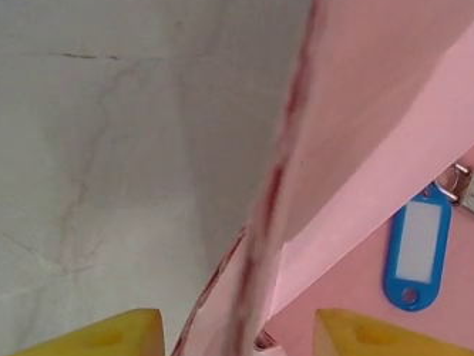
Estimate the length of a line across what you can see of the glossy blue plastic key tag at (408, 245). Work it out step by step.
Physical size ~ 2.4 cm
Opposite edges: (388, 242), (446, 251)
Size in pixels = sqrt((446 - 388)**2 + (251 - 242)**2) = 59 px
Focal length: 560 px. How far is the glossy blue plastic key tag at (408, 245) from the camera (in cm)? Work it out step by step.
Depth = focal length * physical size / size in pixels = 560 * 2.4 / 59 = 22.8 cm
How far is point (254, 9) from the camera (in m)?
0.202
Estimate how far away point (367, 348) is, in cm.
7.5
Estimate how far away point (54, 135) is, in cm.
17.8
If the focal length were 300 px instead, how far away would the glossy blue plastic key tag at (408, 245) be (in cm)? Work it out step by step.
Depth = focal length * physical size / size in pixels = 300 * 2.4 / 59 = 12.2 cm
